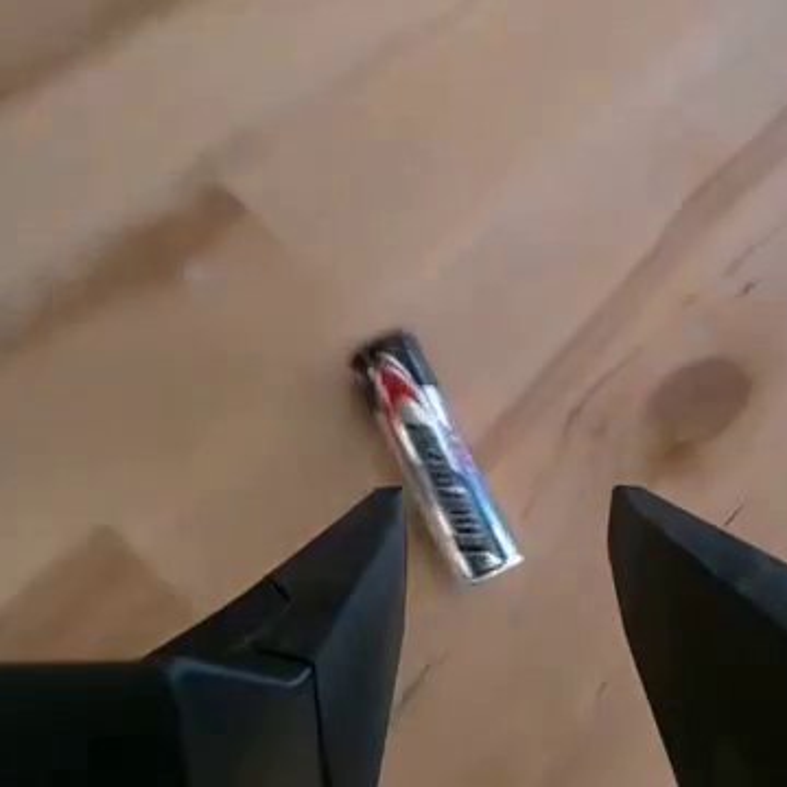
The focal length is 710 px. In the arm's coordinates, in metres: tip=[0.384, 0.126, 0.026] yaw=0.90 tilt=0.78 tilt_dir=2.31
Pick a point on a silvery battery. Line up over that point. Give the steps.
Silvery battery: at (438, 457)
Where the gripper would land: (488, 544)
Gap right in the image ~ -0.010 m
Gap up in the image ~ 0.015 m
Image right, in the arm's axes = (cos(yaw), sin(yaw)) = (cos(0.90), sin(0.90)) = (0.622, 0.783)
Image up, in the arm's axes = (-sin(yaw), cos(yaw)) = (-0.783, 0.622)
Move = gap right * image right + gap up * image up = -0.010 * (0.622, 0.783) + 0.015 * (-0.783, 0.622) = (-0.018, 0.001) m
Goal = tip + move = (0.384, 0.126) + (-0.018, 0.001) = (0.366, 0.127) m
Length of the move = sqrt((-0.018)**2 + 0.001**2) = 0.018 m
Lined up already (within 0.02 m)? 0.018 < 0.02, so yes
